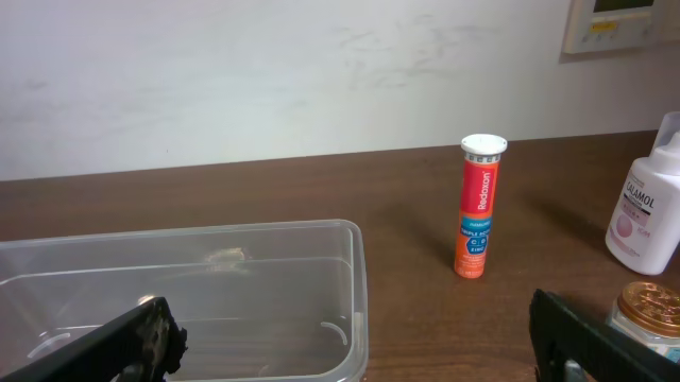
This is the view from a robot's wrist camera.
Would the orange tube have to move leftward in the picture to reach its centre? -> yes
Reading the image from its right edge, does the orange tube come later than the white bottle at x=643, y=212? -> yes
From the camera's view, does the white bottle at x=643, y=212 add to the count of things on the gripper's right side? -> yes
